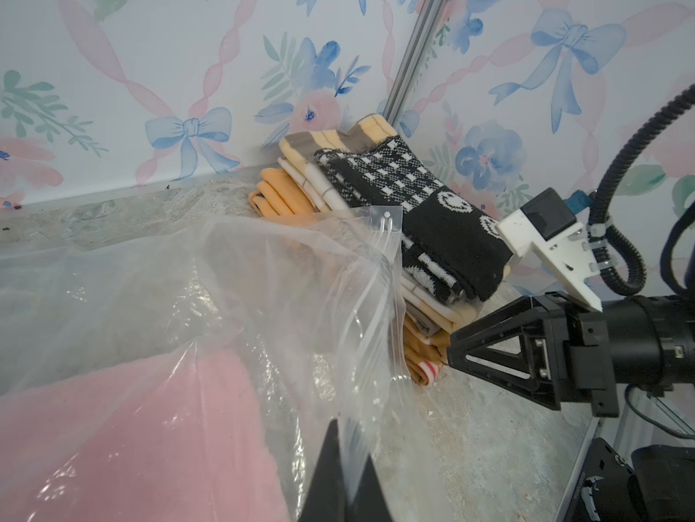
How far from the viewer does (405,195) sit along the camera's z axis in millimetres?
479

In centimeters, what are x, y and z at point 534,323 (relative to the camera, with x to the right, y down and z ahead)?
(13.9, 4.4, 21.7)

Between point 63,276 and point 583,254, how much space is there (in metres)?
0.550

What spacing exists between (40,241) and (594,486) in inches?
31.53

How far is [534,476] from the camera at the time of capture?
1.293ft

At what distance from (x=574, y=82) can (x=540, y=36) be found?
0.340 ft

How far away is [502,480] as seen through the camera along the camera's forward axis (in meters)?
0.378

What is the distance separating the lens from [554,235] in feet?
0.727

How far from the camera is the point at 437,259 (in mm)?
408

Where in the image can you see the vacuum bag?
(250, 281)

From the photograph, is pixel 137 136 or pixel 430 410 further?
pixel 137 136

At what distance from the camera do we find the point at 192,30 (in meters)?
0.422

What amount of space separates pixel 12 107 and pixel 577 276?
0.622 metres

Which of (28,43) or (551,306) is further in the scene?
(28,43)

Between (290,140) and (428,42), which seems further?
(428,42)

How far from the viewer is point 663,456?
34.5cm

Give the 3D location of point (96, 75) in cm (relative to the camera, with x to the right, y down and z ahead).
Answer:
(-33.2, -23.0, 38.6)

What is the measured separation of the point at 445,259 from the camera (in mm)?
410
